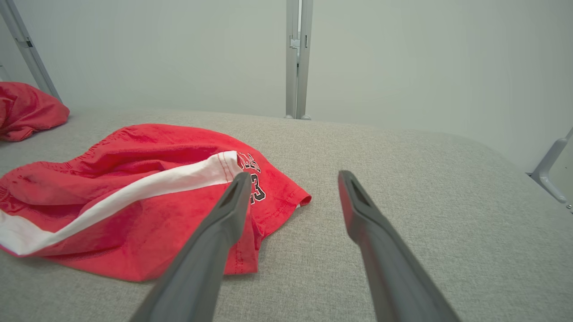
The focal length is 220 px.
For this image, determine the depth of the shorts located at (x=275, y=200). A rough figure will do. 9 inches.
Has pixel (x=332, y=76) got more than 36 inches of space between it and the camera? True or false? False.
I'd like to know which is nearer the camera: pixel (x=53, y=156) or pixel (x=475, y=239). Pixel (x=475, y=239).
Work out how far pixel (x=298, y=24) is from the camera's viewpoint. A rough figure will do. 25 inches.
Between pixel (x=53, y=156) and the shorts located at (x=275, y=200), what's the distance? A rough figure will do. 14 inches.
camera to pixel (x=324, y=187) distance pls
A rough figure will do. 11 inches.
